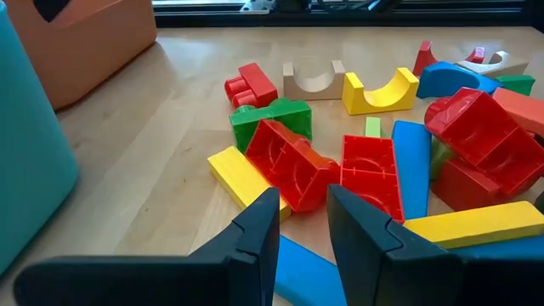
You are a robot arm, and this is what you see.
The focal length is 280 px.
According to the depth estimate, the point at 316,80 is 29.3 cm from the camera.
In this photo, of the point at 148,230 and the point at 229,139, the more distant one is the point at 229,139.
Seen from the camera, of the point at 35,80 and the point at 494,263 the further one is the point at 35,80.
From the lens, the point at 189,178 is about 21.0 cm away.
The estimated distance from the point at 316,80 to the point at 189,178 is 16.9 cm.
